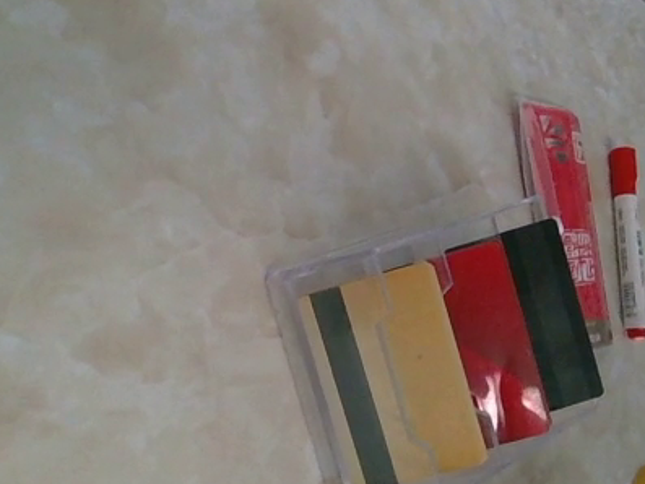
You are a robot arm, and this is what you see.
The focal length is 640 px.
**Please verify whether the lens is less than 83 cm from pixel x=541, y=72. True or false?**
True.

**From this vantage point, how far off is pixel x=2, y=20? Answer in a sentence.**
Pixel x=2, y=20 has a depth from the camera of 21.1 cm.

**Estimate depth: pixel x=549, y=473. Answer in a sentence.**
Judging by eye, pixel x=549, y=473 is 37.2 cm from the camera.

